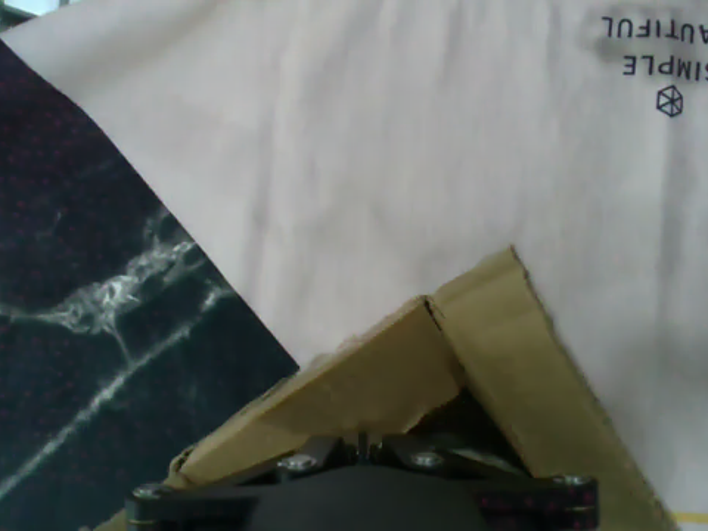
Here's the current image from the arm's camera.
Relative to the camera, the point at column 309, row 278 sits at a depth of 37.1cm.
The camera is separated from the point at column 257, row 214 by 37.4cm.
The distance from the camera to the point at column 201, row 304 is 37.3cm.
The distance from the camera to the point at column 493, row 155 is 36.8cm.
